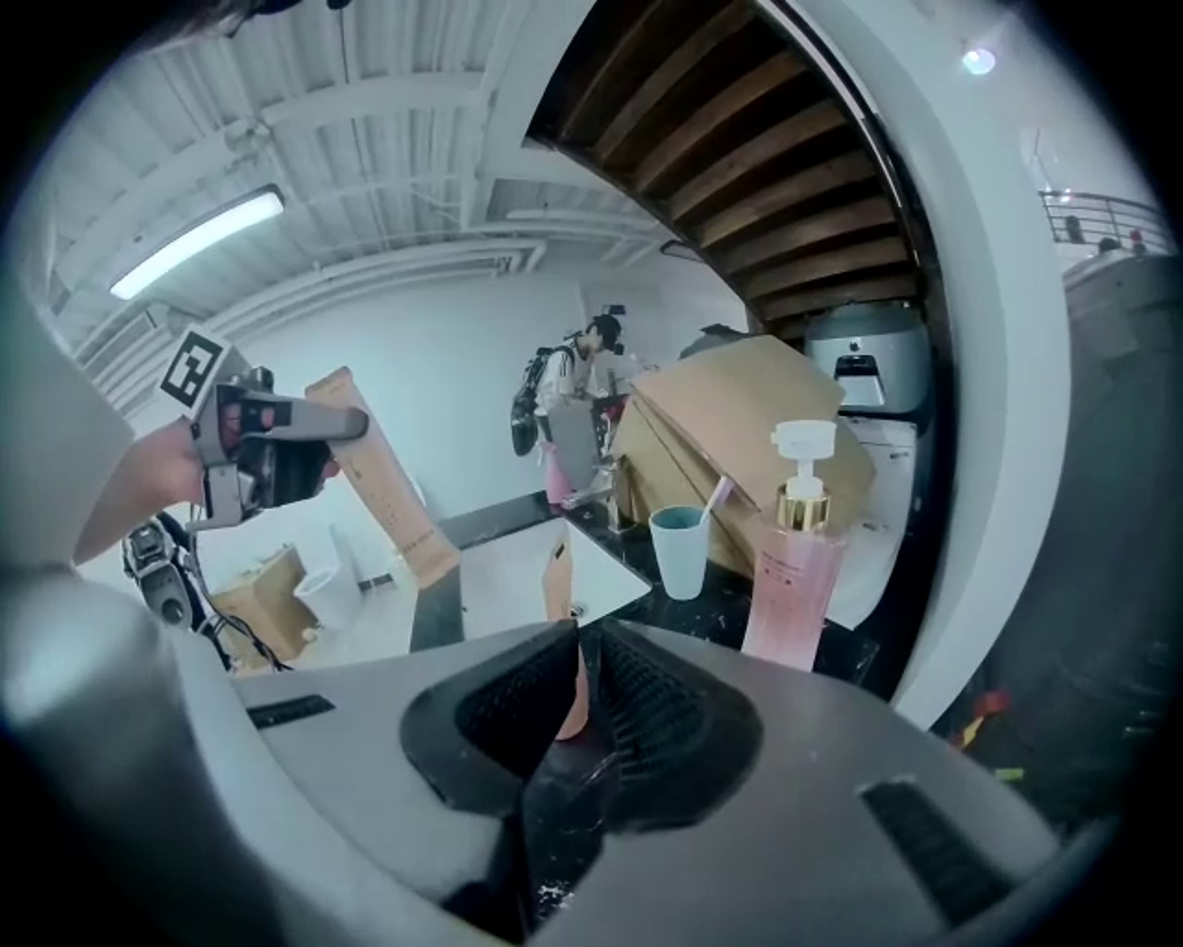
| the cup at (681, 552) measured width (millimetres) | 65 |
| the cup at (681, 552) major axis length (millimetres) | 136 |
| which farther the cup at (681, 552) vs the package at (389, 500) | cup |
